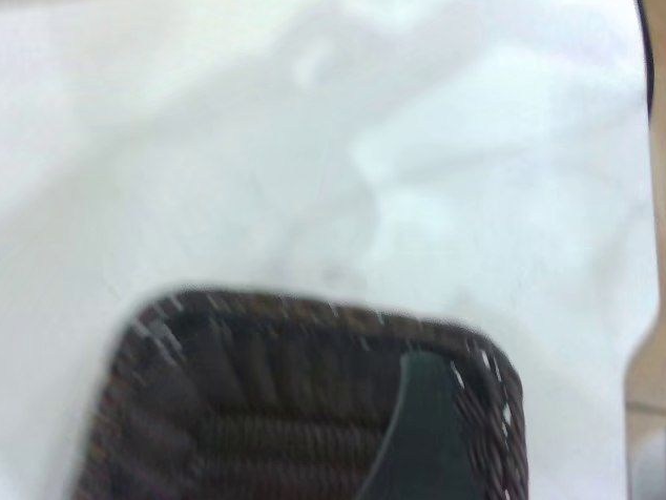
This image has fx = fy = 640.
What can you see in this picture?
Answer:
A blurry view looking down at a dark woven basket on a white surface, with a dark shape over part of the basket and some tan floor at the right.
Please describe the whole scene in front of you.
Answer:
I see a dark brown woven basket with rounded corners, cut off by the bottom of the view, with a dark greenish-grey shape over its right side. Around it is a white surface with soft shadows on it, and a strip of tan tiled floor shows along the right edge. The view is rather blurry.
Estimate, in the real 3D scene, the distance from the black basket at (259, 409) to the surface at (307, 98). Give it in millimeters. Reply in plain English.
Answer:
Going straight from the black basket at (259, 409) to the surface at (307, 98) covers 267 millimetres.
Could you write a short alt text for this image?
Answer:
A dark woven basket on a white surface, seen from above.
